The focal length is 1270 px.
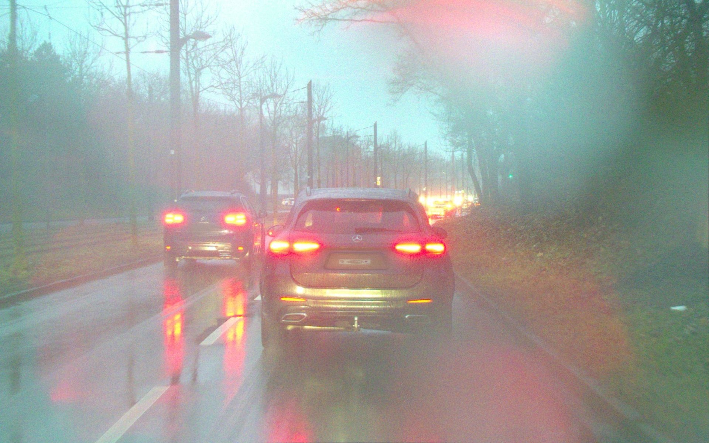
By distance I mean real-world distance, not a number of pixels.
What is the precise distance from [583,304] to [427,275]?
4134 mm

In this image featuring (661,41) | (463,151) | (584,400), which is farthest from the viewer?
(661,41)

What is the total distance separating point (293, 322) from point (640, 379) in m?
3.22

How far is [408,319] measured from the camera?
442 inches

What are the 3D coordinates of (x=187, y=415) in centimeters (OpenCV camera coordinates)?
(-147, 176, 1130)

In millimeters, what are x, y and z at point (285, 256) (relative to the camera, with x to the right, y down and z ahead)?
(-596, 352, 11330)

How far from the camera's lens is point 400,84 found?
11276mm

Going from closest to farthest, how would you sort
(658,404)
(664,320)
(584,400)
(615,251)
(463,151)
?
(658,404), (584,400), (463,151), (664,320), (615,251)

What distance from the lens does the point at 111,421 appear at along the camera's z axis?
8.51 metres

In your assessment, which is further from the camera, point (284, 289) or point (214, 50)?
point (214, 50)

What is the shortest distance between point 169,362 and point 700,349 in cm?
461

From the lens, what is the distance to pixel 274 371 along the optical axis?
11193 millimetres

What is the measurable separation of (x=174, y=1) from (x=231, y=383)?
73.5ft

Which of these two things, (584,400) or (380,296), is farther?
(380,296)

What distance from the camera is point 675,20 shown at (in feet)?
115

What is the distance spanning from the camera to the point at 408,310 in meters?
11.2

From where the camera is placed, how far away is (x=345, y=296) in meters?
11.2

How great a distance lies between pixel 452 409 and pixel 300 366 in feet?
4.55

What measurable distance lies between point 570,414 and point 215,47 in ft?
107

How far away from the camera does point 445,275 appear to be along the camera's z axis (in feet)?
37.0

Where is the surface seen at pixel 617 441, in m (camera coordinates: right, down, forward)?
(1.71, 1.43, 8.14)

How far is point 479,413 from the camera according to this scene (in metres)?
11.2

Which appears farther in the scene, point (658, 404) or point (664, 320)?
point (664, 320)
